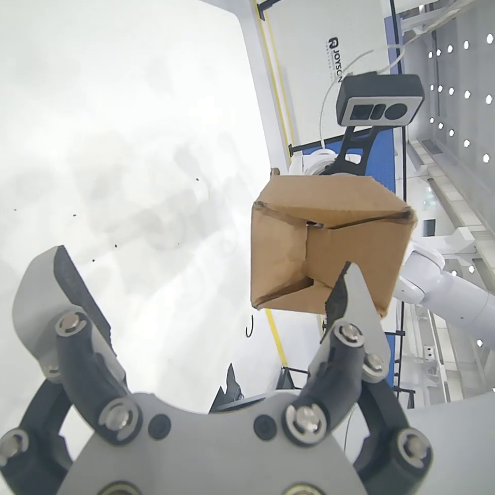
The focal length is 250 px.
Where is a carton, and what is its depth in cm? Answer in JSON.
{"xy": [327, 243], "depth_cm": 15.9}
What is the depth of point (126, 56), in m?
0.276
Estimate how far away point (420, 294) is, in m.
0.457
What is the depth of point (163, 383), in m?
0.317
